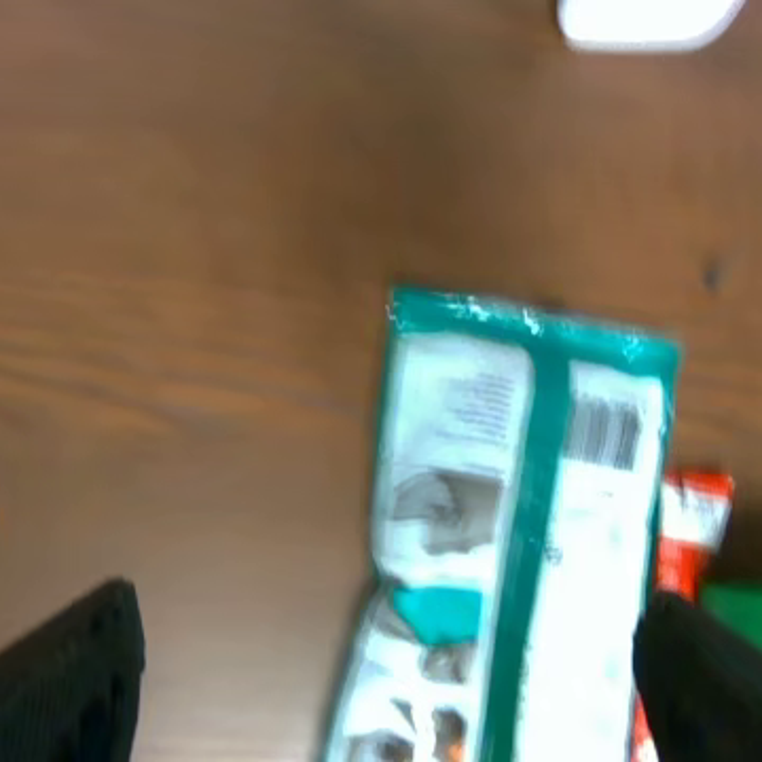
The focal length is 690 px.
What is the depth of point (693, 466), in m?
0.333
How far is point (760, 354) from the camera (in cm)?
34.7
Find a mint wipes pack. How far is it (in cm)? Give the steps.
Position in the image: (528, 401)
Edges: (374, 525), (651, 562)
Span in the image = sqrt((651 - 374)^2 + (562 - 525)^2) = 279 px
True span ≈ 12.9 cm
Distance from the camera = focal length * true span / span in the image = 690 * 12.9 / 279 = 31.9 cm
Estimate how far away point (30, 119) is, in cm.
32.2
